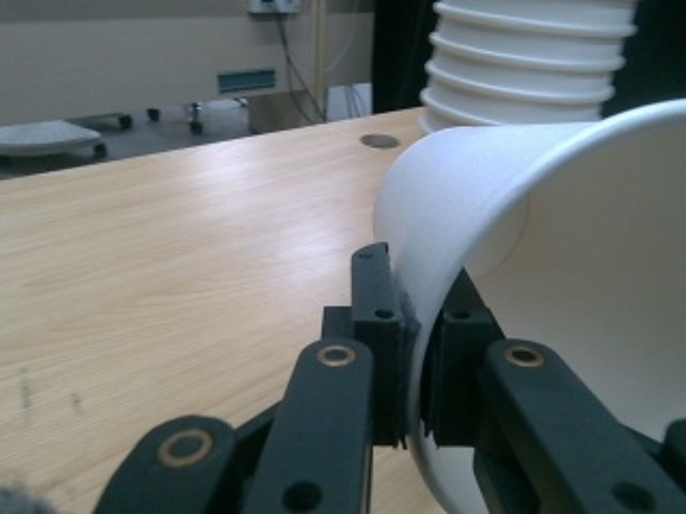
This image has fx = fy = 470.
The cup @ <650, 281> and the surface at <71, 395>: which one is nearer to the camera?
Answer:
the cup @ <650, 281>
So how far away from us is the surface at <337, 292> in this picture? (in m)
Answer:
0.323 m
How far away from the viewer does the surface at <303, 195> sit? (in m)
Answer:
0.440 m
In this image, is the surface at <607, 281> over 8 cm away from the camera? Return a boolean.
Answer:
true
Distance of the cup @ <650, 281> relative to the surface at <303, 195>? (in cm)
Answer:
33.0 cm
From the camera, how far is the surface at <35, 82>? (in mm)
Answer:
1273 mm
